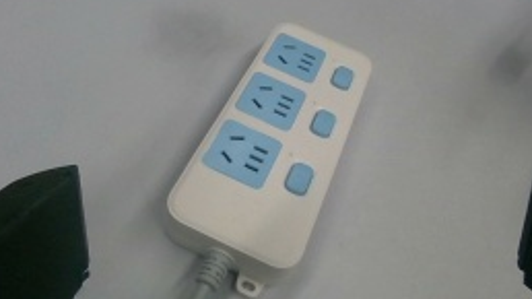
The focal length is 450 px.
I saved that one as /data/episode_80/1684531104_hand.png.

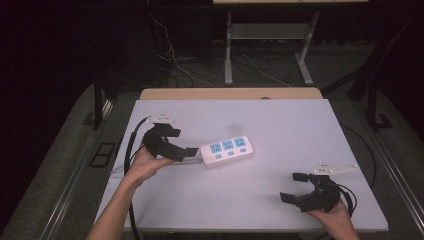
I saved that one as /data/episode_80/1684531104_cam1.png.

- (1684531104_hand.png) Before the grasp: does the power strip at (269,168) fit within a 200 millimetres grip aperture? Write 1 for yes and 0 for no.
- 1
